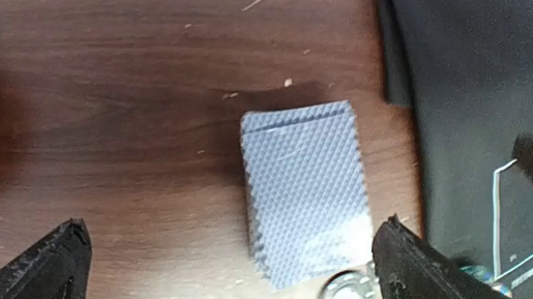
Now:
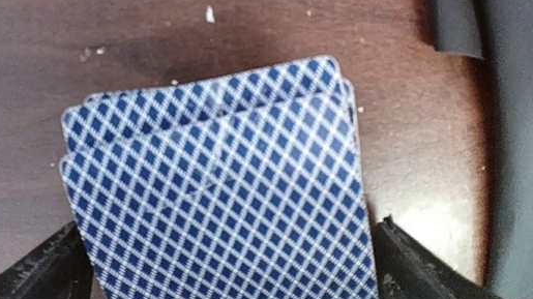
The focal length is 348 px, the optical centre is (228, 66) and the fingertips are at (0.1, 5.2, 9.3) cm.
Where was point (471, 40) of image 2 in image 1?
[405, 99]
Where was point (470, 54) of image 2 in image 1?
[404, 105]
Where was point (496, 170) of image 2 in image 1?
[420, 163]
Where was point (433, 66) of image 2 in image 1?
[386, 111]
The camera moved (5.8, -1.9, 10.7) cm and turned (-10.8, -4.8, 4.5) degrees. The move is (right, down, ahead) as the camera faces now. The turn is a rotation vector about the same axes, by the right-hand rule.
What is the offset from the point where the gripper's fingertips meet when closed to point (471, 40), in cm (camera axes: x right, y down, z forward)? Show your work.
In image 1: (405, 99)
Lens distortion: too large to triangulate
Estimated depth ≈ 8.7 cm
Right of the camera ≈ 7.3 cm
Down from the camera ≈ -0.8 cm
Offset = (right, down, depth) - fingertips = (7.3, -0.8, 8.7) - (0.1, 5.2, 9.3) = (7.2, -6.0, -0.6) cm
If I closed now, would that point be between the fingertips? no
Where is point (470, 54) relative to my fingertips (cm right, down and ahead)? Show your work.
In image 1: (404, 105)
Lens distortion: too large to triangulate
Estimated depth ≈ 8.7 cm
Right of the camera ≈ 7.2 cm
Down from the camera ≈ -0.4 cm
Offset = (right, down, depth) - fingertips = (7.2, -0.4, 8.7) - (0.1, 5.2, 9.3) = (7.1, -5.6, -0.6) cm
If I closed now, would that point be between the fingertips? no
